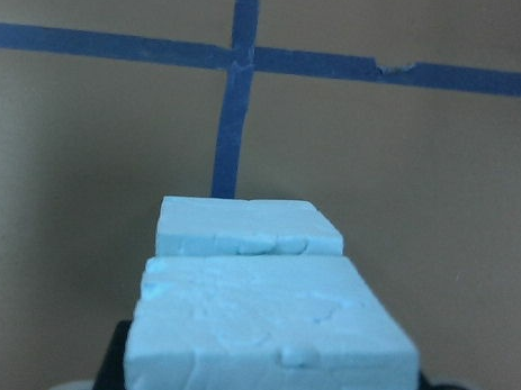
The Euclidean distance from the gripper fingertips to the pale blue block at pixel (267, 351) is 5 centimeters.
